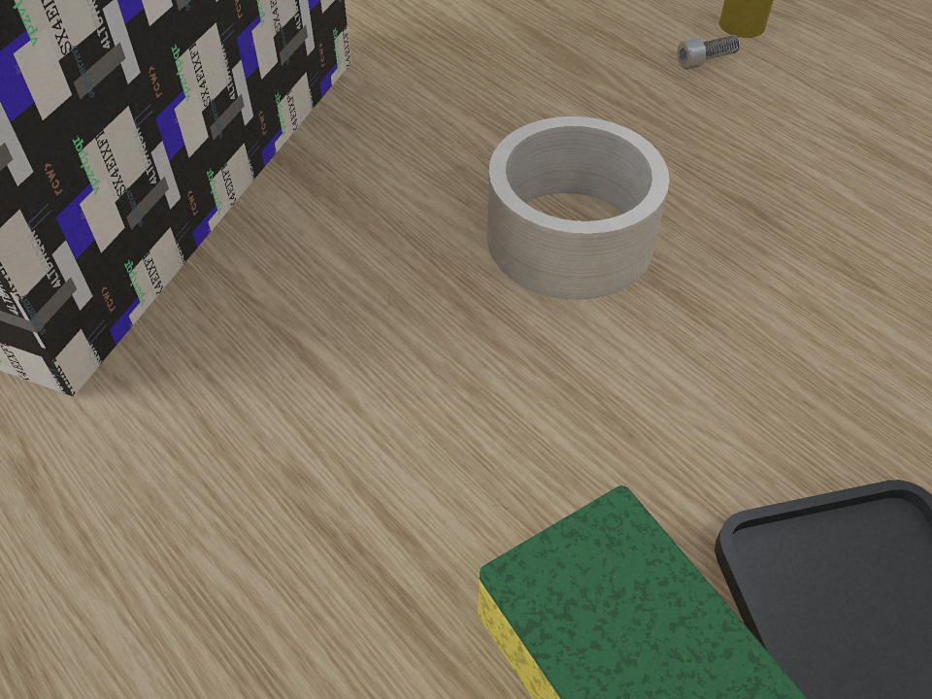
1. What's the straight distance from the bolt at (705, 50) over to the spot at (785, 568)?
14.3 inches
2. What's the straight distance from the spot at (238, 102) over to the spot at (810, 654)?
15.4 inches
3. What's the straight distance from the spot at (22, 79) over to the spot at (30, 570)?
7.8 inches
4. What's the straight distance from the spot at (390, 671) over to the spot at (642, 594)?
4.0 inches
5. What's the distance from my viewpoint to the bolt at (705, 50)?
23.3 inches
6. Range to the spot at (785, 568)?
14.6 inches
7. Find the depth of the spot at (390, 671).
13.7 inches
